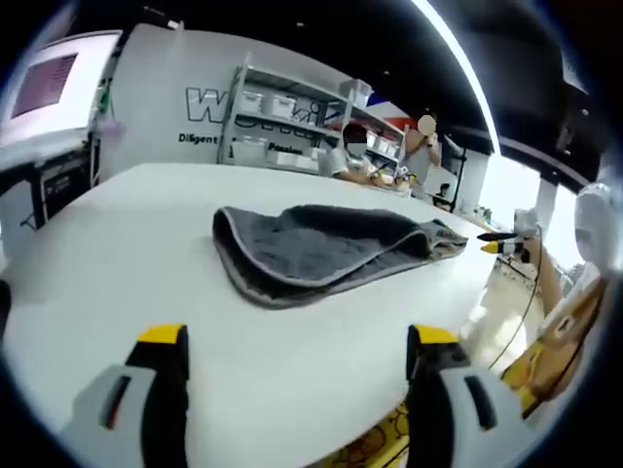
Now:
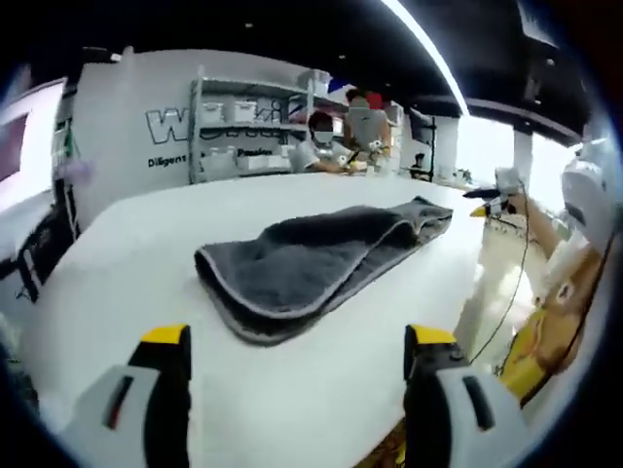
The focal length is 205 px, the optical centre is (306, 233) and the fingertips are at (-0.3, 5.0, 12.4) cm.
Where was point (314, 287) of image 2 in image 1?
[326, 266]
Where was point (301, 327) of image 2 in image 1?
[306, 299]
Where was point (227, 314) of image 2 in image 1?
[234, 271]
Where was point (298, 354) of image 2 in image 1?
[299, 322]
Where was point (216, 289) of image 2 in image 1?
[229, 247]
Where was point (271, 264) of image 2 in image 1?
[287, 238]
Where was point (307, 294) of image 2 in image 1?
[317, 271]
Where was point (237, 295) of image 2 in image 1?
[249, 254]
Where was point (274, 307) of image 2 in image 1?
[283, 272]
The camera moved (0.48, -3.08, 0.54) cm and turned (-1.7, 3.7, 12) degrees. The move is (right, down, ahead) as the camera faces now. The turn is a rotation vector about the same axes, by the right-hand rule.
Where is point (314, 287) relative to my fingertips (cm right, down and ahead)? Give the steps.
In image 1: (326, 266)
Lens distortion: small
Without the rotation = (326, 266) rotated by (1.7, -3.7, -12) degrees = (318, 256)
Shift in y = 256 - 287 = -31 px
Pixels from centre = 256 - 233 = 23 px
Depth = (focal length × move down - pixels from centre × move ahead) / shift = (205 × (-3.08) - 23 × 0.54) / (-31) = (-631.4 - 12.42) / (-31) = -643.82 / (-31) = 20.8 cm
Right of the camera = (x - centre x) × depth / focal length = (314 - 306) × 20.8 / 205 = 0.8 cm
Down from the camera = (y - centre y) × depth / focal length = (287 - 233) × 20.8 / 205 = 5.5 cm
From the fingertips = (right, down, depth) - fingertips = (0.8, 5.5, 20.8) - (-0.3, 5.0, 12.4) = (1.1, 0.5, 8.4) cm
If I closed now, would that point be between the fingertips? no
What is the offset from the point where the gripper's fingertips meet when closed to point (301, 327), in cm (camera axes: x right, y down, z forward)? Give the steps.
In image 1: (306, 299)
Lens distortion: too large to triangulate
Estimated depth ≈ 17.4 cm
Right of the camera ≈ -0.5 cm
Down from the camera ≈ 8.5 cm
From the fingertips = (right, down, depth) - fingertips = (-0.5, 8.5, 17.4) - (-0.3, 5.0, 12.4) = (-0.2, 3.5, 5.0) cm
If I closed now, would that point be between the fingertips? no
